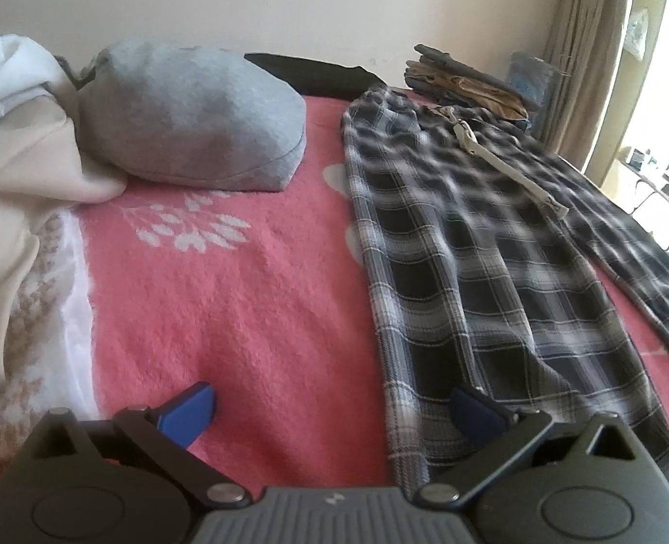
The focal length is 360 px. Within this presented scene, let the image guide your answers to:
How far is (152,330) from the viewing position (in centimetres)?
15.3

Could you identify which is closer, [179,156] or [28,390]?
[28,390]

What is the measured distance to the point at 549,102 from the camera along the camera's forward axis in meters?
1.426

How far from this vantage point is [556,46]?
1368mm

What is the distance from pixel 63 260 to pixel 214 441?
4.97 inches

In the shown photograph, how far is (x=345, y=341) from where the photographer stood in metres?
0.171

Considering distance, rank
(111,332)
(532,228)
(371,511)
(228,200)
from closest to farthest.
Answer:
(371,511)
(111,332)
(228,200)
(532,228)

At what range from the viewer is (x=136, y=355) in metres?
0.140

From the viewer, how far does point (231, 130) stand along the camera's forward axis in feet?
0.745

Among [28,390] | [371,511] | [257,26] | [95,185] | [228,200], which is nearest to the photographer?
[371,511]

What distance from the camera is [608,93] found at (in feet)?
3.824

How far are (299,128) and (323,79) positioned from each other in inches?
14.81

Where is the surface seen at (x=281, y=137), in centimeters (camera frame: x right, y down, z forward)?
(-4.0, -10.1, 25.7)

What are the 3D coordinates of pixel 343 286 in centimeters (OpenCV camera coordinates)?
(0.5, 0.8, 20.1)

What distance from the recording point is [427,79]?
0.697 metres

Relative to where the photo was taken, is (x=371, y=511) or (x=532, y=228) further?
(x=532, y=228)

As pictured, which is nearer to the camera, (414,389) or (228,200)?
(414,389)

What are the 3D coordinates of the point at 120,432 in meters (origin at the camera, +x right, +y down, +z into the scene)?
(-0.056, 0.041, 0.076)

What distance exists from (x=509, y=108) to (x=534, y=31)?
4.602 ft

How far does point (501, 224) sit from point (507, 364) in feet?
0.565

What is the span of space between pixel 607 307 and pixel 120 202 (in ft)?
1.262

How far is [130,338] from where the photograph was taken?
14.6 cm
